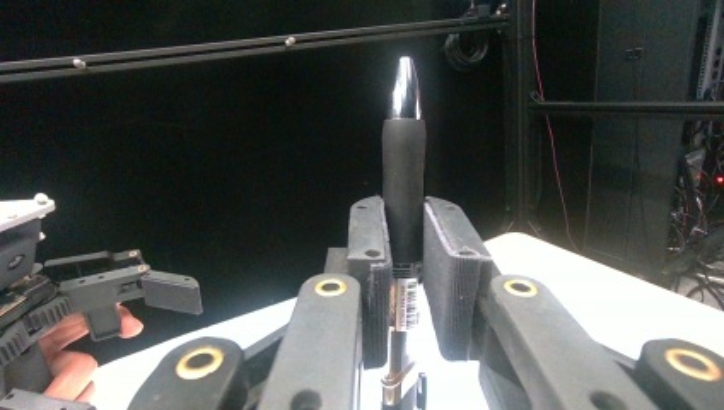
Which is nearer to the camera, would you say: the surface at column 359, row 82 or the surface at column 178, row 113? the surface at column 178, row 113
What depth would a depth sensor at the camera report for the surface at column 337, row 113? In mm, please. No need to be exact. 1043 mm
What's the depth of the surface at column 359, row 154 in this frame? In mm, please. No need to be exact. 1089 mm
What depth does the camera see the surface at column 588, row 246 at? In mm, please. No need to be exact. 1450 mm
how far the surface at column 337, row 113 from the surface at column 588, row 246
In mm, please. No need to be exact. 1123 mm
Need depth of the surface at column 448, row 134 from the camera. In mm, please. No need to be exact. 1225 mm
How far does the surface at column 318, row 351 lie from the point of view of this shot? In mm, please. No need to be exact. 54 mm
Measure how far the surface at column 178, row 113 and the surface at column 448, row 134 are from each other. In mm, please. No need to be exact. 800 mm
